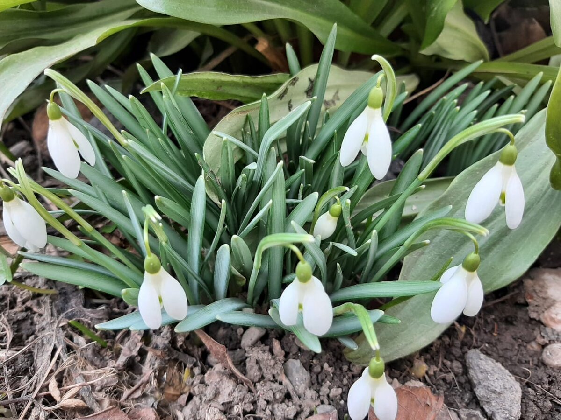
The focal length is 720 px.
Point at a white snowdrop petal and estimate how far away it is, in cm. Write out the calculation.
Position in the image: (378, 146)
Opposite edges: (378, 109), (379, 178)
Size in pixels = √((379 − 378)² + (178 − 109)²) = 69 px
Physical size ≈ 2.1 cm
Distance = focal length × physical size ÷ size in pixels = 720 × 2.1 ÷ 69 = 21.9 cm
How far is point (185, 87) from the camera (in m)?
0.28
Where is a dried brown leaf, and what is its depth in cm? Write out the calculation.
Position in the image: (222, 356)
Opposite edges: (197, 330), (255, 391)
Size in pixels = √((255 − 197)² + (391 − 330)²) = 84 px
Physical size ≈ 3.0 cm
Distance = focal length × physical size ÷ size in pixels = 720 × 3.0 ÷ 84 = 25.7 cm
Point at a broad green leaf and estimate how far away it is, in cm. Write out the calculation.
Position in the image: (222, 85)
Opposite edges: (142, 90), (288, 78)
Size in pixels = √((288 − 142)² + (90 − 78)²) = 146 px
Physical size ≈ 5.9 cm
Distance = focal length × physical size ÷ size in pixels = 720 × 5.9 ÷ 146 = 29.1 cm
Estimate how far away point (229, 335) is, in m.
0.27
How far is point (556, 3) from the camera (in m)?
0.27
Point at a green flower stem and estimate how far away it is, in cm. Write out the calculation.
Position in the image: (445, 153)
Opposite edges: (375, 227), (520, 114)
Size in pixels = √((520 − 375)² + (227 − 114)²) = 184 px
Physical size ≈ 5.6 cm
Distance = focal length × physical size ÷ size in pixels = 720 × 5.6 ÷ 184 = 21.9 cm
